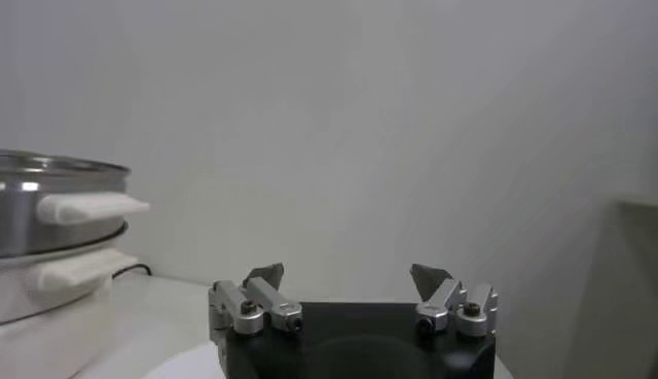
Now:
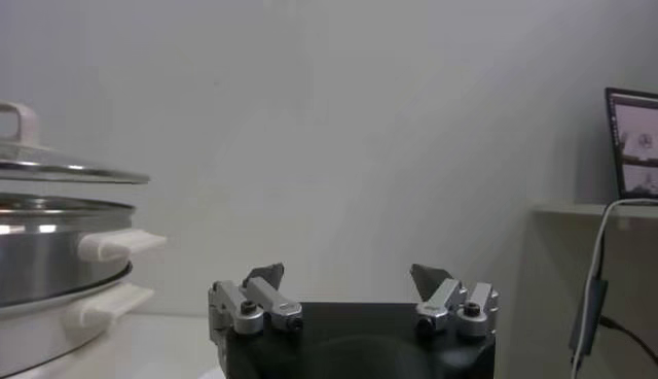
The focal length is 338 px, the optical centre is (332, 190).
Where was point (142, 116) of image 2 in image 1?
[170, 81]
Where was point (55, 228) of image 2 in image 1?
[4, 186]
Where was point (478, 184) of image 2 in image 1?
[542, 165]
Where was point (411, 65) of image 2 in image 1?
[466, 17]
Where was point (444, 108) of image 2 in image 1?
[505, 70]
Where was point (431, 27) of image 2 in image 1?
out of view
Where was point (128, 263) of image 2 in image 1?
[122, 225]
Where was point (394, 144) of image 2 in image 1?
[437, 114]
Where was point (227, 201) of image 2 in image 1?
[250, 171]
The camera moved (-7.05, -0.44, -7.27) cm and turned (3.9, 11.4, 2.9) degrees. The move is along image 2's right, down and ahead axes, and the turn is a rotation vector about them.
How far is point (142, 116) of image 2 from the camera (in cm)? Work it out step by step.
Same point in image 1: (170, 81)
Lens distortion: small
Corrected for the turn = (170, 81) rotated by (-3.9, -11.4, -2.9) degrees = (76, 105)
Parallax in x = 76 - 142 = -66 px
Pixels from centre = 76 - 332 = -256 px
Depth = (focal length * move right - pixels from centre * move ahead) / parallax = (338 * (-7.05) - (-256) * (-7.27)) / (-66) = (-2382.9 - 1861.12) / (-66) = -4244.02 / (-66) = 64.3 cm
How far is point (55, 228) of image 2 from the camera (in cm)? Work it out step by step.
Same point in image 1: (4, 186)
Lens distortion: small
Corrected for the turn = (4, 186) rotated by (-3.9, -11.4, -2.9) degrees = (-161, 234)
Parallax in x = -161 - 55 = -216 px
Pixels from centre = -161 - 332 = -493 px
Depth = (focal length * move right - pixels from centre * move ahead) / parallax = (338 * (-7.05) - (-493) * (-7.27)) / (-216) = (-2382.9 - 3584.11) / (-216) = -5967.01 / (-216) = 27.6 cm
